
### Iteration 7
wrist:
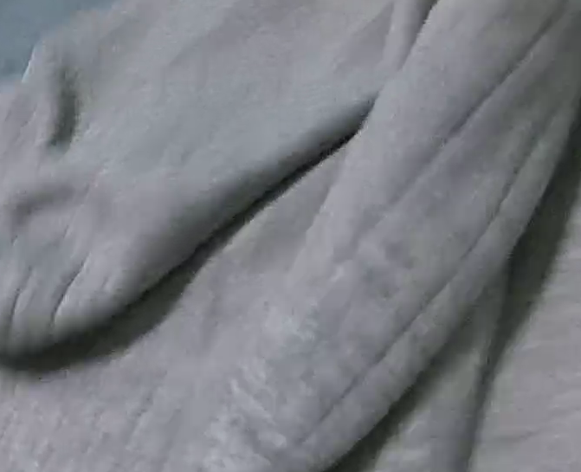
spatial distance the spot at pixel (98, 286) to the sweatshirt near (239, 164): 2.9 inches

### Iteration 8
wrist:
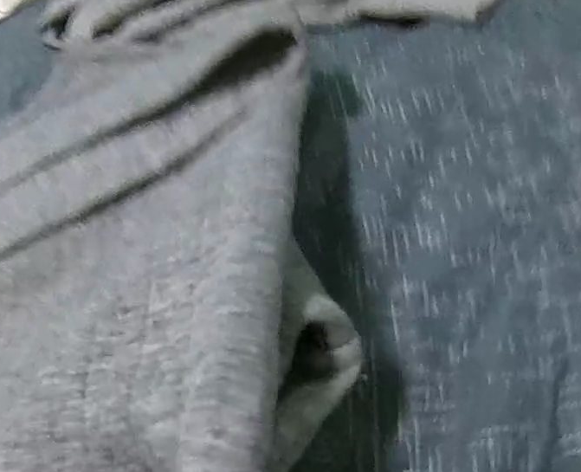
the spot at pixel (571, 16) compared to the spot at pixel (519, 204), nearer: The spot at pixel (519, 204)

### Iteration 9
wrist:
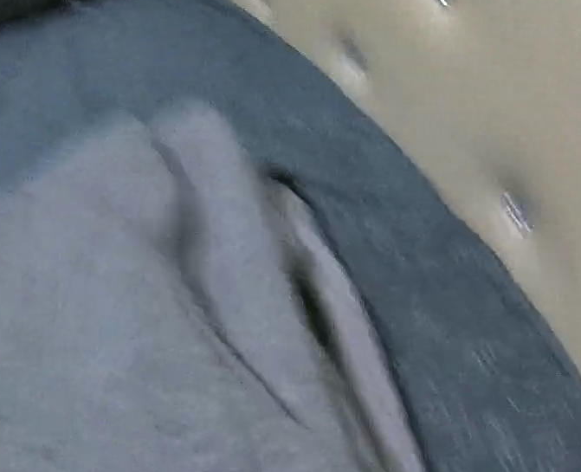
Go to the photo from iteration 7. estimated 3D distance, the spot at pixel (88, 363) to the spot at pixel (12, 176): 6.5 inches
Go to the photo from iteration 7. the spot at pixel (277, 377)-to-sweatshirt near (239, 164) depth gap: 3.5 inches
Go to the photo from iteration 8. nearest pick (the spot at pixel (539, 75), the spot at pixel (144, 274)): The spot at pixel (144, 274)
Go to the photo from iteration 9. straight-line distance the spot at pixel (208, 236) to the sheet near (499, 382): 6.2 inches
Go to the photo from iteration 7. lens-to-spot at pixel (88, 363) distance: 8.2 inches
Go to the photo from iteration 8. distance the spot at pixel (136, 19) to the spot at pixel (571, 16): 10.4 inches
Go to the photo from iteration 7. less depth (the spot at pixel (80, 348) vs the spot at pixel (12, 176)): The spot at pixel (80, 348)
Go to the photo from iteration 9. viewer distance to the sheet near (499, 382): 9.5 inches
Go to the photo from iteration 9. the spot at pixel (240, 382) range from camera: 5.6 inches
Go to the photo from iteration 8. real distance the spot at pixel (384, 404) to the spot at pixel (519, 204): 3.6 inches
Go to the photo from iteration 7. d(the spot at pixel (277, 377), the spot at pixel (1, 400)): 6.7 inches
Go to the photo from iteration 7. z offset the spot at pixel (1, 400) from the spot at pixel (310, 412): 3.9 inches
